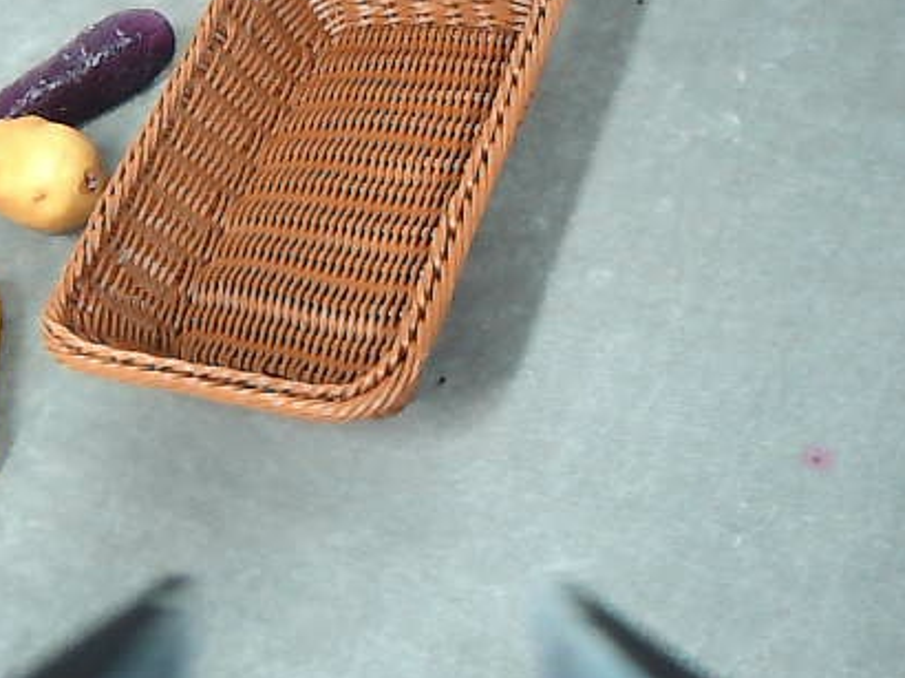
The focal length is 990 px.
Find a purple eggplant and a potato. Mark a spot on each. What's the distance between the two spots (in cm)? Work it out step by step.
Purple eggplant: at (113, 58), depth ≈ 58.7 cm
Potato: at (36, 168), depth ≈ 53.1 cm
Difference in the image plane ≈ 8.2 cm
Depth difference = 58.7 - 53.1 = 5.6 cm
Distance = √(difference in the image plane² + depth difference²) = √(8.2² + 5.6²) = 9.9 cm
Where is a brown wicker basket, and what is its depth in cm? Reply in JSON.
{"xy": [265, 261], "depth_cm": 50.6}
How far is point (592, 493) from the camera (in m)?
0.403
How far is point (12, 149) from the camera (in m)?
0.537
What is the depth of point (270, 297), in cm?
49.4
